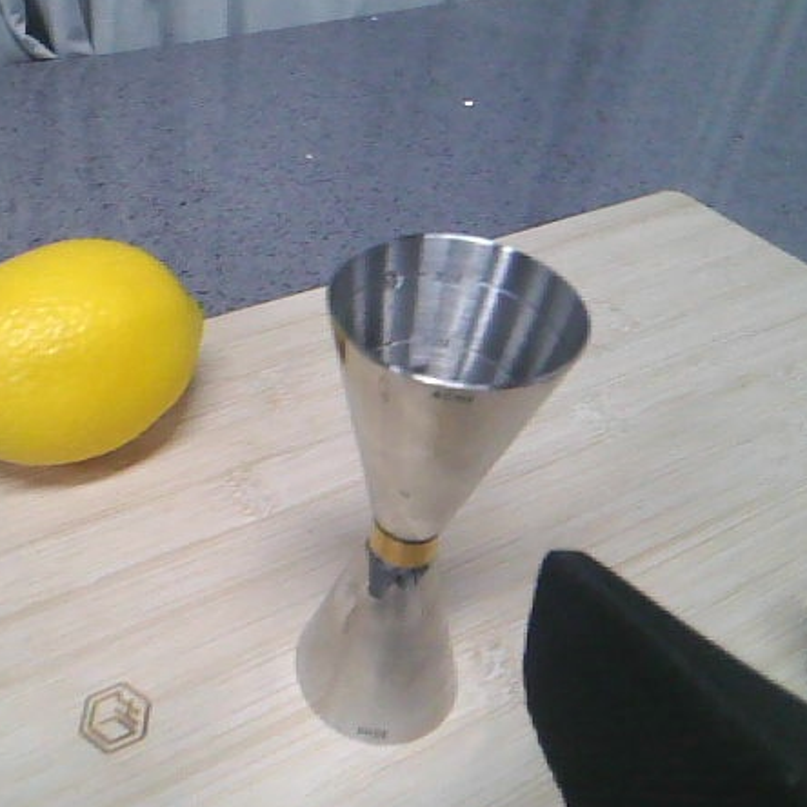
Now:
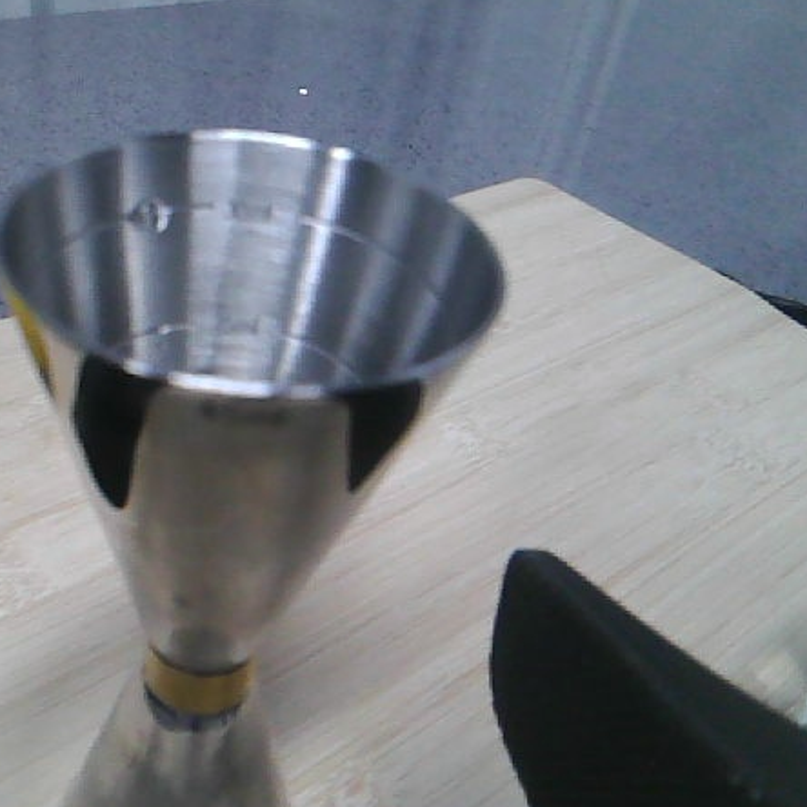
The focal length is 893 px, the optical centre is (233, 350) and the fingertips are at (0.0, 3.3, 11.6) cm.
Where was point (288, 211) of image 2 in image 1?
[471, 278]
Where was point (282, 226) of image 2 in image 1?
[468, 286]
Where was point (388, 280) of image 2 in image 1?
[530, 323]
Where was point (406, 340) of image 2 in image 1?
[539, 359]
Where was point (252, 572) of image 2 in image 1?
[442, 484]
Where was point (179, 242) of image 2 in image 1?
[409, 294]
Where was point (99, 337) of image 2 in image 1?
[365, 345]
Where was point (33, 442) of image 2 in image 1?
[264, 404]
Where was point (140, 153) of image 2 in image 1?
[397, 246]
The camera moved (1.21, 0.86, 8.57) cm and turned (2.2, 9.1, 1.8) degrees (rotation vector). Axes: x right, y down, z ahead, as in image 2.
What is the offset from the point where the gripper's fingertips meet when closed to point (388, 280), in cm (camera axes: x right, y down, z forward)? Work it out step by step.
Match in image 1: (530, 323)
Lens distortion: small
Corrected for the turn = (530, 323) rotated by (-2.2, -9.1, -1.8) degrees = (379, 351)
Disparity in y = 351 - 280 = 71 px
Pixels from centre = 351 - 350 = 1 px
Depth = (focal length · move down - pixels from centre · move ahead) / disparity = (893 · 0.86 - 1 · 8.57) / 71 = (767.98 - 8.57) / 71 = 759.41 / 71 = 10.7 cm
Right of the camera = (x - centre x) · depth / focal length = (388 - 233) · 10.7 / 893 = 1.9 cm
Down from the camera = (y - centre y) · depth / focal length = (280 - 350) · 10.7 / 893 = -0.8 cm
Offset = (right, down, depth) - fingertips = (1.9, -0.8, 10.7) - (0.0, 3.3, 11.6) = (1.9, -4.1, -0.9) cm
Would closing now pinch that exact spot? no
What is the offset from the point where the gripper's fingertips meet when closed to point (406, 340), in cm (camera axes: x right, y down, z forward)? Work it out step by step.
Match in image 1: (539, 359)
Lens distortion: small
Corrected for the turn = (539, 359) rotated by (-2.2, -9.1, -1.8) degrees = (388, 385)
Disparity in y = 385 - 340 = 45 px
Pixels from centre = 385 - 350 = 35 px
Depth = (focal length · move down - pixels from centre · move ahead) / disparity = (893 · 0.86 - 35 · 8.57) / 45 = (767.98 - 299.95) / 45 = 468.03 / 45 = 10.4 cm
Right of the camera = (x - centre x) · depth / focal length = (406 - 233) · 10.4 / 893 = 2.0 cm
Down from the camera = (y - centre y) · depth / focal length = (340 - 350) · 10.4 / 893 = -0.1 cm
Offset = (right, down, depth) - fingertips = (2.0, -0.1, 10.4) - (0.0, 3.3, 11.6) = (2.0, -3.4, -1.2) cm
Would closing now pinch that exact spot? no
